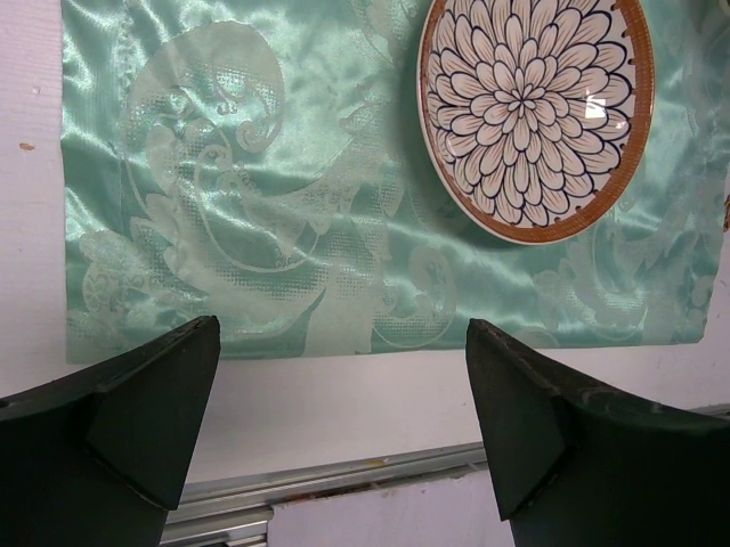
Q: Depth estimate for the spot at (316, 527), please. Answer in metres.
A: Depth: 0.332 metres.
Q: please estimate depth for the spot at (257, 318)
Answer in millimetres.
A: Approximately 287 millimetres.
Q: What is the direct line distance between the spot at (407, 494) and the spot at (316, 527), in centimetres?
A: Somewhere around 7.7 centimetres.
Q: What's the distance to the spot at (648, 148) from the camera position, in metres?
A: Somewhere near 0.392 metres.
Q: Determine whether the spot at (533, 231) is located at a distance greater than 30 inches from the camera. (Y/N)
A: N
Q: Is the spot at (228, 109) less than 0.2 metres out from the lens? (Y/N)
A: N
